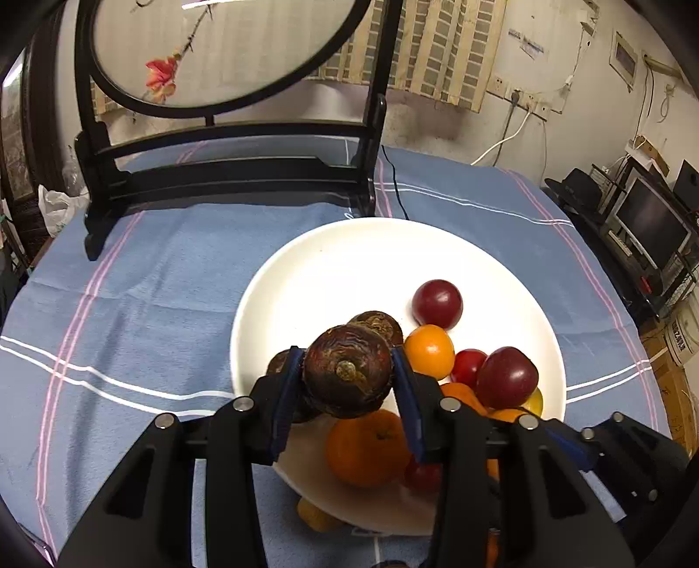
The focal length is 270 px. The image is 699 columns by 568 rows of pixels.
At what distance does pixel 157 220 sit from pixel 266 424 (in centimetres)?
30.3

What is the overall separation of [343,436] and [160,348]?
153mm

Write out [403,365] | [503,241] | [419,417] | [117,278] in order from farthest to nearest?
[503,241] → [117,278] → [403,365] → [419,417]

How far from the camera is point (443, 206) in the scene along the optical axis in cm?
35.6

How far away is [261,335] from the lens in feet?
0.551

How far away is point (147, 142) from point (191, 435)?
30.2 centimetres

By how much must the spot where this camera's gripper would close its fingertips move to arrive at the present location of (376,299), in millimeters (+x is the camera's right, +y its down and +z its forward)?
(26, -25, 91)

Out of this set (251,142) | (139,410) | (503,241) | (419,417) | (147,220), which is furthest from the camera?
(251,142)

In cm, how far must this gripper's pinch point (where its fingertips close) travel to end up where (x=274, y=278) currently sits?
9.1

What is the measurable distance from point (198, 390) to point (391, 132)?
38.95 inches

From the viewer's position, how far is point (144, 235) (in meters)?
0.242

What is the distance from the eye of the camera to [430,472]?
110 mm

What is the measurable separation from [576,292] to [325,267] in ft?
1.135

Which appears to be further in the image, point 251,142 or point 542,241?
point 251,142

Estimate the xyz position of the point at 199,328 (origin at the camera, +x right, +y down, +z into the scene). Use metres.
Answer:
(-0.115, 0.032, 0.188)

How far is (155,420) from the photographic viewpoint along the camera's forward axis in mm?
62

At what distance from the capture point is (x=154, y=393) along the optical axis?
14.5 cm

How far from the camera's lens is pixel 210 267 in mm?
229

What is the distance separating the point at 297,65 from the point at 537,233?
414 millimetres

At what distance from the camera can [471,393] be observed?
0.138 metres

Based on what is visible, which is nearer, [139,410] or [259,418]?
[259,418]

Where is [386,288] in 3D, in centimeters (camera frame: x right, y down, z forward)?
(3.6, 0.1, 23.0)

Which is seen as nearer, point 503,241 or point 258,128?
point 258,128

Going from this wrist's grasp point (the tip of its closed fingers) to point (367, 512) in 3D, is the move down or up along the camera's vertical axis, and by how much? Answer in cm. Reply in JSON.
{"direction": "down", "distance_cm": 7.7}

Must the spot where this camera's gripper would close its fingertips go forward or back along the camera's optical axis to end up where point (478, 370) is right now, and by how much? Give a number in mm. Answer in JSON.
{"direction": "forward", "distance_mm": 25}

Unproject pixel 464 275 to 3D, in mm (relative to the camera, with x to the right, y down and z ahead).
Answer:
(115, -11, 242)

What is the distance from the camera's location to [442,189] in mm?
391
